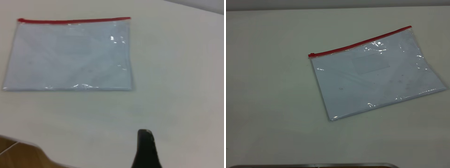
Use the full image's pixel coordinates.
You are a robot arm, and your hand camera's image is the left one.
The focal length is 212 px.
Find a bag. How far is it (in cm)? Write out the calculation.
Position in the image: (70, 56)
Edge pixels: (10, 54), (129, 53)
Apparent size = sqrt((129 - 10)^2 + (54 - 53)^2) = 119 px
Real size ≈ 31.3 cm
Distance = focal length * real size / apparent size = 212 * 31.3 / 119 = 55.8 cm
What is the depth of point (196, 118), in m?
0.51
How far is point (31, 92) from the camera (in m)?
0.51
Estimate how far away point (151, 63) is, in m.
0.58
